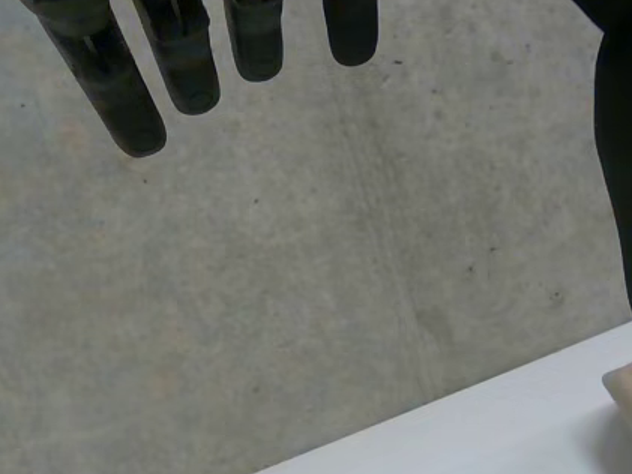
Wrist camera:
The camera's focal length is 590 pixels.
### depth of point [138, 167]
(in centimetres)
About 67.8 cm

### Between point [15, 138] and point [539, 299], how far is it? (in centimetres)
About 65.6 cm

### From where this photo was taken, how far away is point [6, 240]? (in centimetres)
About 66.0 cm

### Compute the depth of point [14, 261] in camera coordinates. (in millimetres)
About 663 mm

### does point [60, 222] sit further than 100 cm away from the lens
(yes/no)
No

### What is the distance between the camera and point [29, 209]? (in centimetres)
About 66.2 cm

